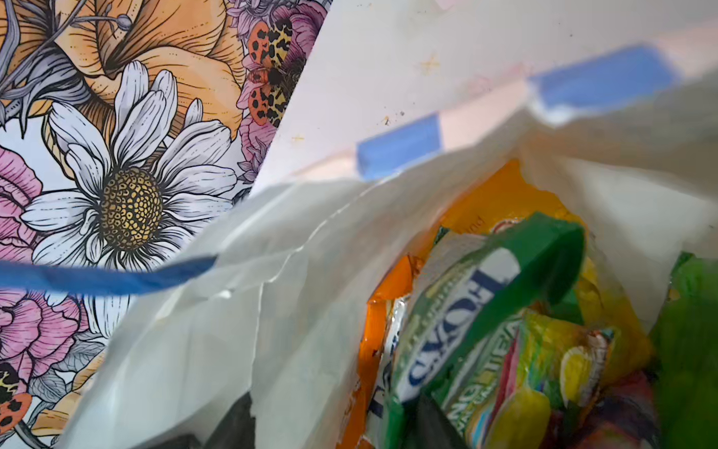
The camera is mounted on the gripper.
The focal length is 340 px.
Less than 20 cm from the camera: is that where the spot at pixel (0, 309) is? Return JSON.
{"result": false}

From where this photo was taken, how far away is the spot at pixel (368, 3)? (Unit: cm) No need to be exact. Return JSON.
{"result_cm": 49}

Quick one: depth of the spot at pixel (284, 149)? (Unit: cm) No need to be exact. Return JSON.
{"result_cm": 50}

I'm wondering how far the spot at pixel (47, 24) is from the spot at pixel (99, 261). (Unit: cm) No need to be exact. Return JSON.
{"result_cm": 25}

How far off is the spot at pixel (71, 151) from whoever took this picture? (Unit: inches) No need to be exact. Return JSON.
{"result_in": 14}

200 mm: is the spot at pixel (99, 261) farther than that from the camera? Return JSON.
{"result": true}

